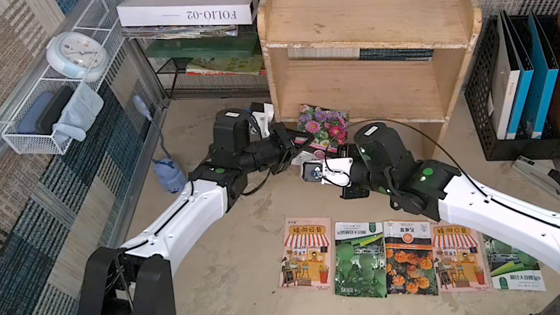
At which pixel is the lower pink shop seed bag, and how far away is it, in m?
(306, 260), 0.893 m
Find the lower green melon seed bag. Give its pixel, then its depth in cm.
(361, 271), 87.4 cm
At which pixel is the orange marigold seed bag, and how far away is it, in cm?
(410, 268), 87.6 cm
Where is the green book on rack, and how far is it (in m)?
(206, 53), 0.953 m
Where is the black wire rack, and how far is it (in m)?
(225, 60), 1.039 m
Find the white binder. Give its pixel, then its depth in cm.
(506, 83), 86.6 cm
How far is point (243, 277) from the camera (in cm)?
88.1
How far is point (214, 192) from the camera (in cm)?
59.5
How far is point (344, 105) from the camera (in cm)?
92.1
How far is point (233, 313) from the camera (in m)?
0.826
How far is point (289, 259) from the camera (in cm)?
89.4
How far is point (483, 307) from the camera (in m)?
0.834
